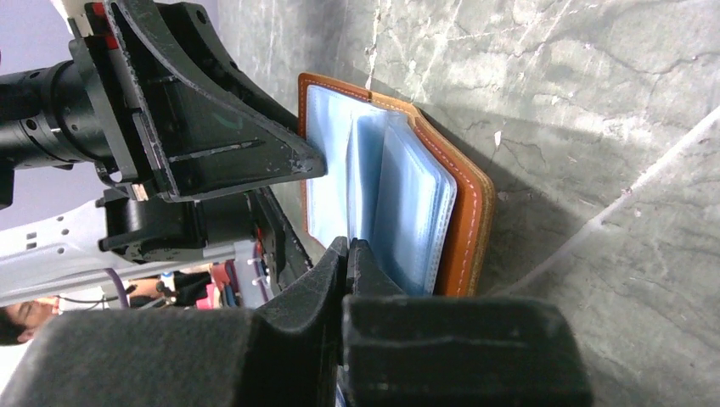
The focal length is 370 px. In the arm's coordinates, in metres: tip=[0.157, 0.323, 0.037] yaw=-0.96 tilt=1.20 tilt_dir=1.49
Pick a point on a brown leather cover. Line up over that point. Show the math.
Brown leather cover: pixel (471, 218)
Going straight down, the gripper lands at: (412, 237)
Offset right in the picture ≈ 0.050 m
Offset up in the picture ≈ 0.024 m
Picture right, in the arm's axes = (cos(yaw), sin(yaw)) = (cos(-0.96), sin(-0.96)) = (0.574, -0.819)
Picture up, in the arm's axes = (-sin(yaw), cos(yaw)) = (0.819, 0.574)
Move = offset right × picture right + offset up × picture up = 0.050 × (0.574, -0.819) + 0.024 × (0.819, 0.574) = (0.048, -0.027) m
Target = tip + move = (0.157, 0.323) + (0.048, -0.027) = (0.205, 0.296) m
Length of the move = √(0.048² + (-0.027)²) = 0.055 m
Lined up to begin with (within 0.02 m)? 0.055 ≥ 0.02, so no
